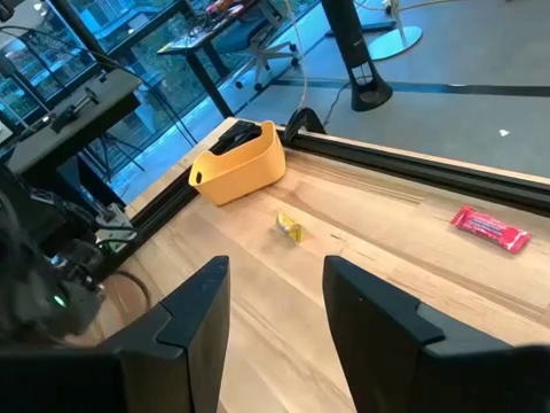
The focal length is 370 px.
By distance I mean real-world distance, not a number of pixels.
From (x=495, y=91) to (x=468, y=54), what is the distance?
18.73 inches

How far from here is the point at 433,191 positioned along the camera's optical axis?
0.423m

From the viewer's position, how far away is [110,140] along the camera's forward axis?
3.357m

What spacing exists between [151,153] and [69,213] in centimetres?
300.4

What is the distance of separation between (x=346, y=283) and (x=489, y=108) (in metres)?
2.020

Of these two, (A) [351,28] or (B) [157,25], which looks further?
(B) [157,25]

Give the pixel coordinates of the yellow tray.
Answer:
(240,166)

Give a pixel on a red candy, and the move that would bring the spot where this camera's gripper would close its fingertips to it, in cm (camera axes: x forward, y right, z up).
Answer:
[488, 227], offset (24.5, 19.2, -0.1)

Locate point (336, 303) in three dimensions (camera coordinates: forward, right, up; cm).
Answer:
(9.6, 1.5, -2.4)

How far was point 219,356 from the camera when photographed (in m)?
0.083

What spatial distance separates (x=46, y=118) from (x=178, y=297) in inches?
53.45

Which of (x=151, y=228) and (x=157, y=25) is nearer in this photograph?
(x=151, y=228)

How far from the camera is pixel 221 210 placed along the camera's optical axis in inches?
23.58

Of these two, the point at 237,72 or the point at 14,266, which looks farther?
the point at 237,72

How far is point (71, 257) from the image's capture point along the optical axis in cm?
48.7

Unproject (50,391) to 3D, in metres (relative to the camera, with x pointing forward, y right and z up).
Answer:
(0.034, -0.021, -0.018)

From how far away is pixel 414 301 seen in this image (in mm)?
79

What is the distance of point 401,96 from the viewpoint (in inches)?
87.13

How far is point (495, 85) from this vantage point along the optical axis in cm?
189.0

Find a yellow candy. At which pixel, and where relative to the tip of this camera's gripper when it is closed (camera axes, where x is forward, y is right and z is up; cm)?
(290, 227), offset (35.9, 1.6, -0.8)
